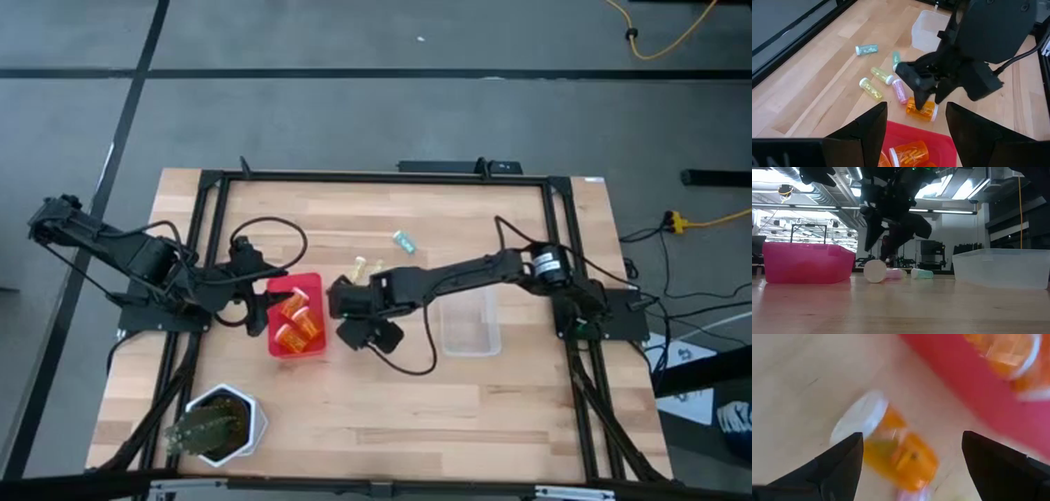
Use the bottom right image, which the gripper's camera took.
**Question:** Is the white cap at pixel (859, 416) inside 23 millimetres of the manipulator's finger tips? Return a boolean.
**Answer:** False

